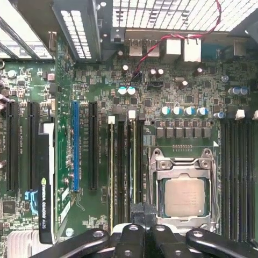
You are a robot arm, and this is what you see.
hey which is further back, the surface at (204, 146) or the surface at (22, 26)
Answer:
surface at (204, 146)
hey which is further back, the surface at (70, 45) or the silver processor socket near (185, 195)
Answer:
silver processor socket near (185, 195)
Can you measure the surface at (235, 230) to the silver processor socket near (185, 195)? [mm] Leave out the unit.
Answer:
72
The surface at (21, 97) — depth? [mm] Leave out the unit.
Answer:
220
